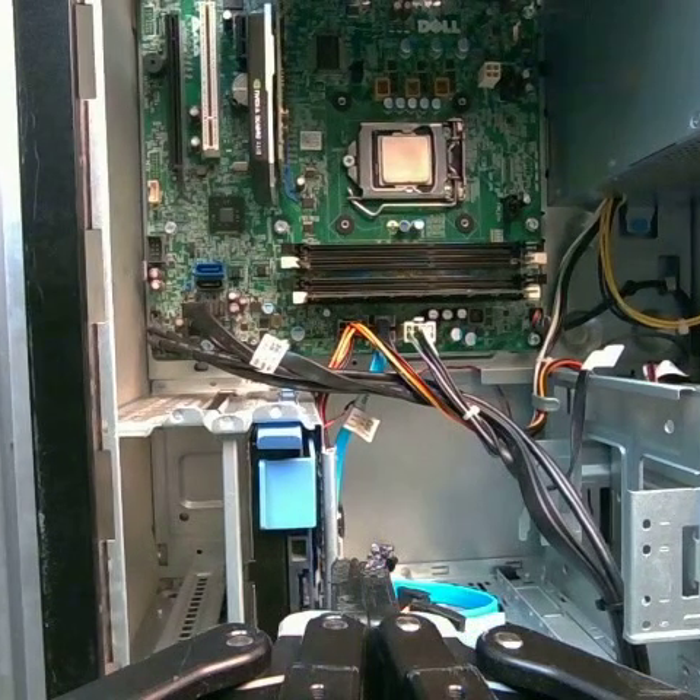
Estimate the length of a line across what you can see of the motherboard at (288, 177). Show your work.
Actual size ~ 24.5 cm
Endpoints: (146, 177), (541, 177)
Apparent size = 541 - 146 = 395 px
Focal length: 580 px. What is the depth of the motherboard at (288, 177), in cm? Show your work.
Depth = focal length * actual size / apparent size = 580 * 24.5 / 395 = 36.0 cm
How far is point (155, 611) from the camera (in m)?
0.316
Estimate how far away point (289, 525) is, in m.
0.217
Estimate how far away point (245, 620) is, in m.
0.222
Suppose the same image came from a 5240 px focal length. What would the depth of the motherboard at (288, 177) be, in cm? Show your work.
Depth = focal length * actual size / apparent size = 5240 * 24.5 / 395 = 325.0 cm
